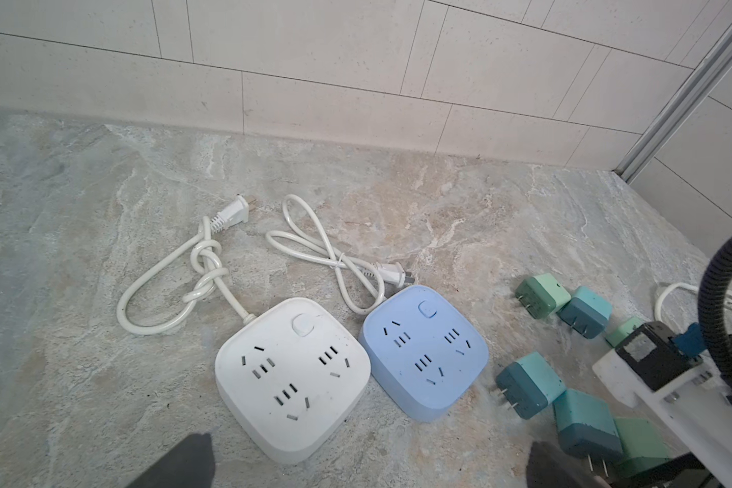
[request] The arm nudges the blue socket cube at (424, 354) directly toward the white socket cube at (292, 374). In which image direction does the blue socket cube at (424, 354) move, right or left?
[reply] left
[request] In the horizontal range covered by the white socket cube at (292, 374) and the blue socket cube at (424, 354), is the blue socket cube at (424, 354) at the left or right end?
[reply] right
